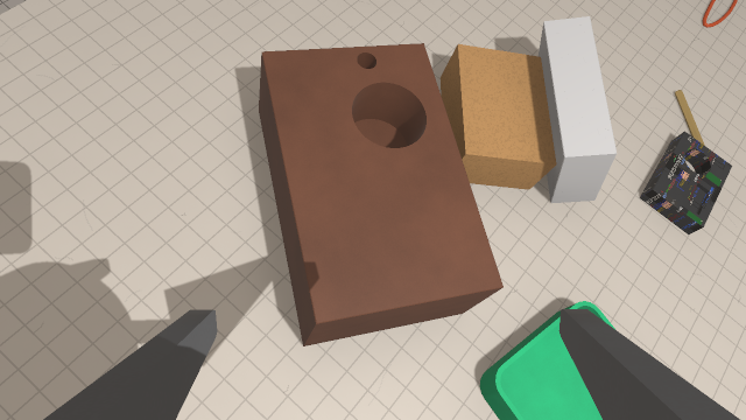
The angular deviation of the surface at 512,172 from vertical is 0°.
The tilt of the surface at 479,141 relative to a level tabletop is 0°.
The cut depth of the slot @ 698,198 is 0.4 centimetres.
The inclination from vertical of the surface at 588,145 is 68°.
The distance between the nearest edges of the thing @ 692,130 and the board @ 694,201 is 0.5 centimetres.
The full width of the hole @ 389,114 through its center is 5.3 centimetres.
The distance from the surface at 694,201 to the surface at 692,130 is 8.8 centimetres.
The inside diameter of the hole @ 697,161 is 2.6 centimetres.
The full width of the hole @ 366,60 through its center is 1.4 centimetres.
